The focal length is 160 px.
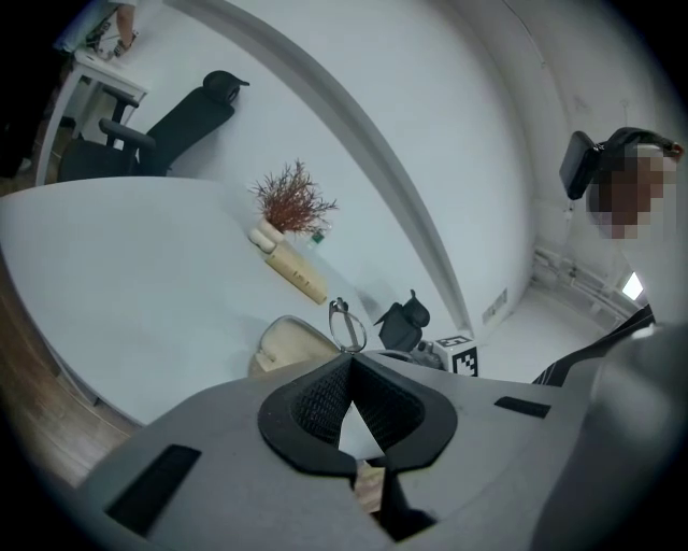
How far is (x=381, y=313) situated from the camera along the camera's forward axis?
56.25 inches

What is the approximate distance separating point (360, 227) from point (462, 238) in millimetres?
843

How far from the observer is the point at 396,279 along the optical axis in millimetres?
1311

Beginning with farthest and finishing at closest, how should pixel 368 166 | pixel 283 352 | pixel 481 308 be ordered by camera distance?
pixel 481 308, pixel 368 166, pixel 283 352

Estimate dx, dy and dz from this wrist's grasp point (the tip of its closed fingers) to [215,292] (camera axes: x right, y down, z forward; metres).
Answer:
(-0.220, -0.024, 0.109)

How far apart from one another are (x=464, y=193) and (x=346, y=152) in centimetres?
88.2

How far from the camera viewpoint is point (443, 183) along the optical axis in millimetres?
893

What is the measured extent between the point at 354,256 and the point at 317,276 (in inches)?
23.33

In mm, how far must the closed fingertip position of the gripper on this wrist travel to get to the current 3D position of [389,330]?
958

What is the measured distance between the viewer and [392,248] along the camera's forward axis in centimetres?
117.9

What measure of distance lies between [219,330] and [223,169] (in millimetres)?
957

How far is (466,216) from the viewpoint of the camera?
105.0cm

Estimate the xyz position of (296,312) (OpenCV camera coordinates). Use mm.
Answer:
(-126, 95, 387)

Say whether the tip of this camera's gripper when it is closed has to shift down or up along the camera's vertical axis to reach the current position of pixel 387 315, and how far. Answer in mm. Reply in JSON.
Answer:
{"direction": "down", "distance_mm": 199}

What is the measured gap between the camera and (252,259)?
380 mm

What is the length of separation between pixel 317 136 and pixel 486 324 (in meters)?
3.04

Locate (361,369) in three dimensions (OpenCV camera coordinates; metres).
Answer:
(0.009, 0.059, 0.091)

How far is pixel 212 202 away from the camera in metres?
0.38

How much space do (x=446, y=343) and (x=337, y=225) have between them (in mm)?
907

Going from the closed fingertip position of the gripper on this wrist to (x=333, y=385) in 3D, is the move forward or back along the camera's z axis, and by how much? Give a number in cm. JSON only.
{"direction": "back", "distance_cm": 2.9}

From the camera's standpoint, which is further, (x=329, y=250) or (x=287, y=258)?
(x=329, y=250)

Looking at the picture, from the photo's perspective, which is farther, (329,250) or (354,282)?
(354,282)

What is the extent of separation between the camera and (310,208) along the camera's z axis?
0.44m

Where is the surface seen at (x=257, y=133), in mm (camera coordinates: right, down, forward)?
(-481, -753, 643)

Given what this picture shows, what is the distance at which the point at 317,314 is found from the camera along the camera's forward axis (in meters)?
0.47

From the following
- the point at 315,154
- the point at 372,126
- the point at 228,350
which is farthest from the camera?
the point at 315,154

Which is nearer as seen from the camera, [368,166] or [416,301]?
[368,166]
